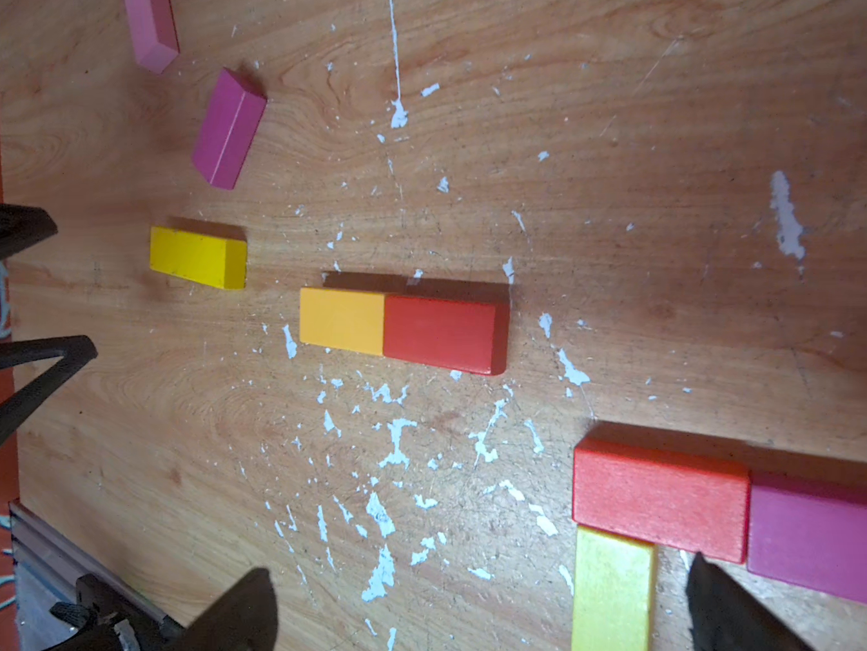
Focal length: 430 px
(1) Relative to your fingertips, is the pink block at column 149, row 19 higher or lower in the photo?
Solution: higher
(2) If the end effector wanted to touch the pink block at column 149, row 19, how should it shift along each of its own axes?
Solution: left: 0.234 meters, up: 0.141 meters, forward: 0.296 meters
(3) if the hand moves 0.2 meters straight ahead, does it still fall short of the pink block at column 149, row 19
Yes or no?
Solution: yes
